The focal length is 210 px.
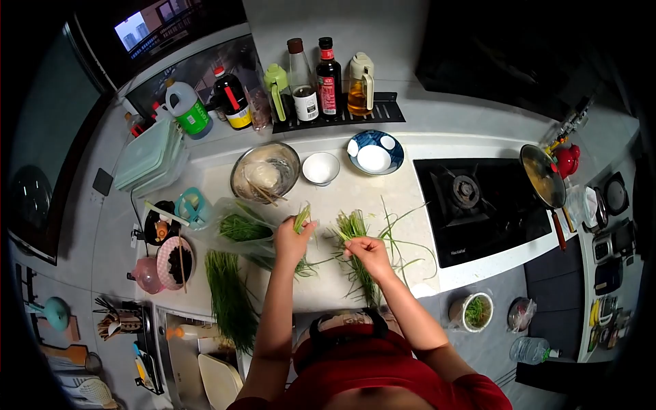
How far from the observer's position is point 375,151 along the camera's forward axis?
32.65 inches

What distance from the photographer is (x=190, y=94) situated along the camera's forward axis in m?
0.56

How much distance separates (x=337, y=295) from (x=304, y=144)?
56.7cm

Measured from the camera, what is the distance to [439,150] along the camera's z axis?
2.582 ft

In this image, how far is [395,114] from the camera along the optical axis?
59.0cm

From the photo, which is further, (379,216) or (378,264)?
(379,216)

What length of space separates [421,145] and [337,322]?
73.9 centimetres

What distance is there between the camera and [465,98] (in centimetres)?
61.2

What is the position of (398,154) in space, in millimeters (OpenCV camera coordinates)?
(259, -193, 726)

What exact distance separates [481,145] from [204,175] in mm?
1312

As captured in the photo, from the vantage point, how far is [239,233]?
0.63 m

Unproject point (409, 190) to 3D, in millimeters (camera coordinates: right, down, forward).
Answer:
(301, -61, 740)

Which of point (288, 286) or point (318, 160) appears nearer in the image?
point (288, 286)

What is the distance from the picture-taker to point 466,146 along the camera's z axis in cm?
78.6

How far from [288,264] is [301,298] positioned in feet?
1.01

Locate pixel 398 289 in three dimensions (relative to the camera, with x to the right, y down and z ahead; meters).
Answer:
(0.140, 0.164, 0.377)

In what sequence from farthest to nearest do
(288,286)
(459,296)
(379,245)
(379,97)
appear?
(459,296) > (379,97) > (379,245) > (288,286)

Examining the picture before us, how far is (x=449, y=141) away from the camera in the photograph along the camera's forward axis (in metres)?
0.78

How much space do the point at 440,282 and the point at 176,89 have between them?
1.13 meters

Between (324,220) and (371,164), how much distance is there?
0.28 meters

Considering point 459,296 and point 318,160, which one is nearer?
point 318,160

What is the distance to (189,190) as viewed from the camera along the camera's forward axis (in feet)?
2.30

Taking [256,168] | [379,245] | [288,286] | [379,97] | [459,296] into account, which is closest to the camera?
[288,286]
